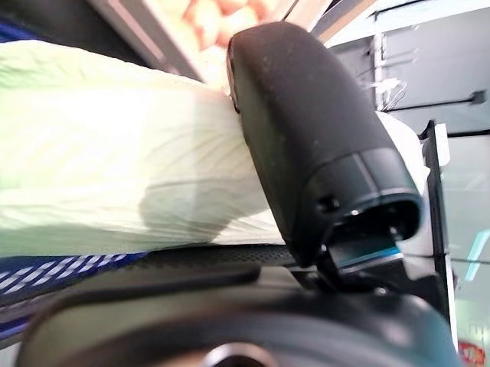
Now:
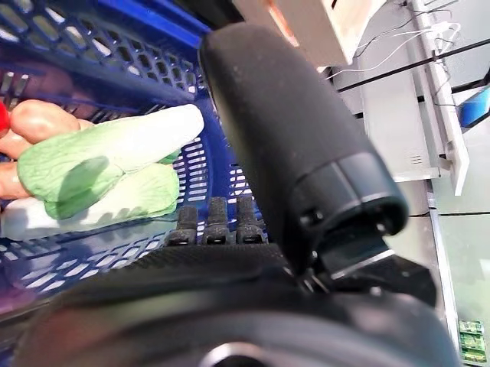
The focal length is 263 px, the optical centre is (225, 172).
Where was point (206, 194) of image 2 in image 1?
hidden
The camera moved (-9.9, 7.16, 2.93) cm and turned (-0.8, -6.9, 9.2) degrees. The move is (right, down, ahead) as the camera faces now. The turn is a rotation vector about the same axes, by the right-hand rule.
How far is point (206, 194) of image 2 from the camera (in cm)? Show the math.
Same point in image 1: hidden, so can't triangulate
Depth ≈ 50.6 cm
